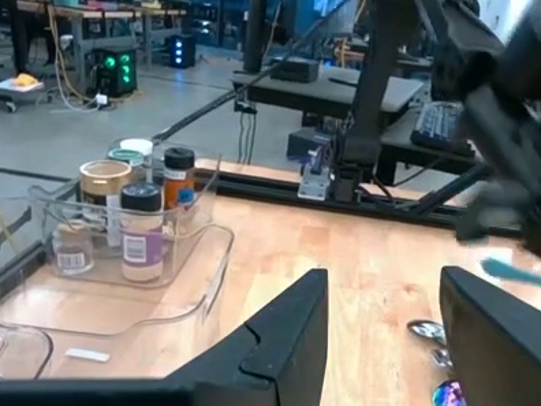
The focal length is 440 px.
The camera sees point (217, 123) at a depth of 4.04 m.
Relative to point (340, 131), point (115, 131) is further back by 2.89 m.
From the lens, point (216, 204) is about 0.79 m away.
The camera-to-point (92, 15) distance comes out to 4.20 m.
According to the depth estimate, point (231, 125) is 4.03 m from the camera.
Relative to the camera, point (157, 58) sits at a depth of 5.54 m.
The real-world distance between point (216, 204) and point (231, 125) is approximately 3.32 m.
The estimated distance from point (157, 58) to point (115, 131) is 2.22 m.
